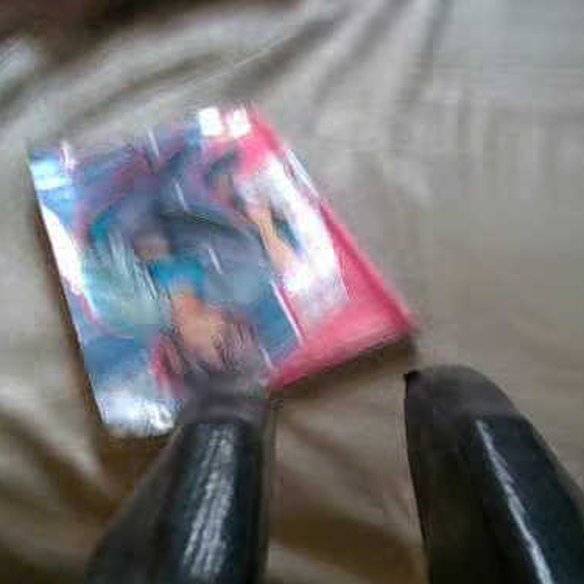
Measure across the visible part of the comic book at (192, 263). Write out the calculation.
Physical size ≈ 14.6 cm
Opposite edges: (66, 300), (338, 221)
Size in the image = sqrt((338 - 66)^2 + (300 - 221)^2) = 283 px
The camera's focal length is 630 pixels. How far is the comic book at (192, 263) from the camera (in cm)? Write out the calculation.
Distance = focal length * physical size / size in the image = 630 * 14.6 / 283 = 32.5 cm
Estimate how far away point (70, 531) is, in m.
0.273
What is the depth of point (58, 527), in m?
0.274
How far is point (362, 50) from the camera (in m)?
0.451
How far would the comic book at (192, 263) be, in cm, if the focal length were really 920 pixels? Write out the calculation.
Distance = focal length * physical size / size in the image = 920 * 14.6 / 283 = 47.5 cm
